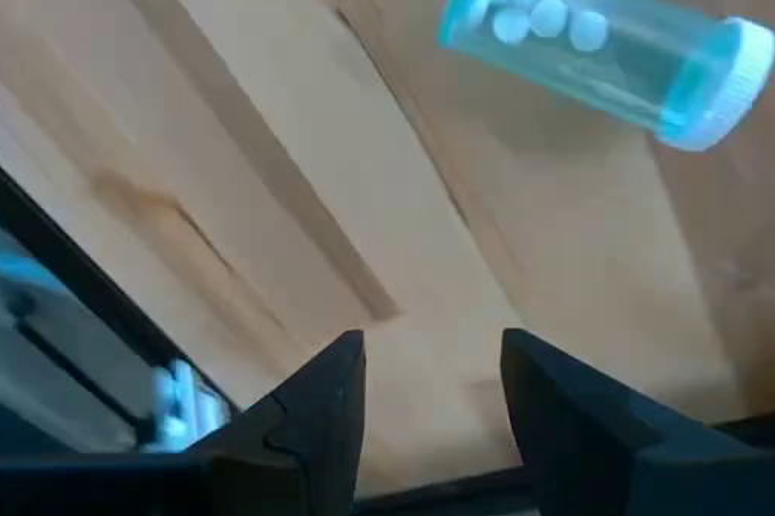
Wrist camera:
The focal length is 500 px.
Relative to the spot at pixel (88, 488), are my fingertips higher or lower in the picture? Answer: higher
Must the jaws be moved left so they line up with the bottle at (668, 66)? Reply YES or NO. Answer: NO
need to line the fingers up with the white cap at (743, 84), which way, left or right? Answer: right
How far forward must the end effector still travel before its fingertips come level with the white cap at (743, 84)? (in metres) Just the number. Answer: 0.008
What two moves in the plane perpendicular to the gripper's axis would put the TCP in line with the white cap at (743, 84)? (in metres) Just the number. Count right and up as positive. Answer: (0.058, 0.055)
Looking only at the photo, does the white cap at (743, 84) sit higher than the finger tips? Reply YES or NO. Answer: YES
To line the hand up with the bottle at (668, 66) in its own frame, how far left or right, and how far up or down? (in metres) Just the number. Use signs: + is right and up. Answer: (0.049, 0.058)
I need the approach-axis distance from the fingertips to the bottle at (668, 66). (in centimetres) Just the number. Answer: 2.0
